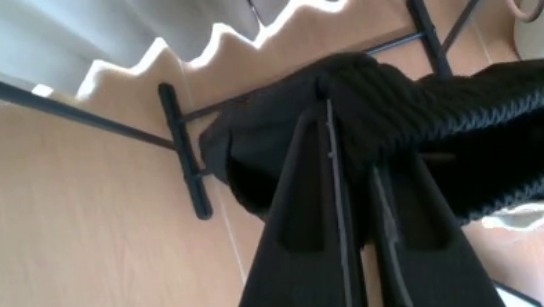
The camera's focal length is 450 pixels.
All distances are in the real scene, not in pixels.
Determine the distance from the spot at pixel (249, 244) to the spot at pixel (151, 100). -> 48.9 cm
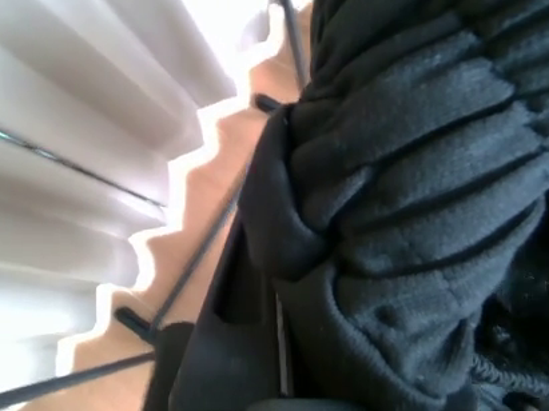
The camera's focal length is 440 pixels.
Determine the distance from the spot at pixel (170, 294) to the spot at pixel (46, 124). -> 65.1 cm
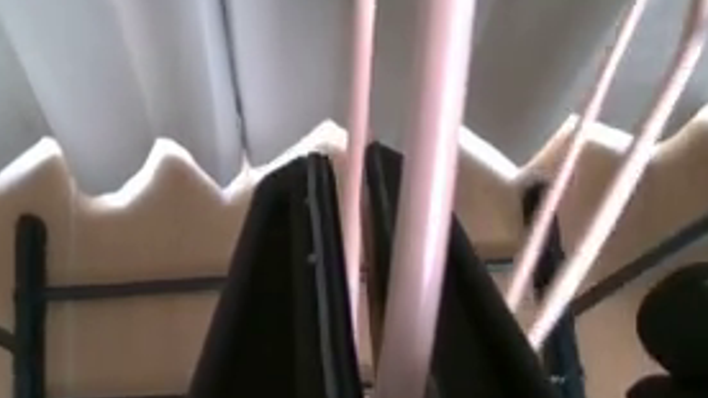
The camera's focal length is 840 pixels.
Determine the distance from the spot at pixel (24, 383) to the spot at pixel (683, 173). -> 99.4 cm
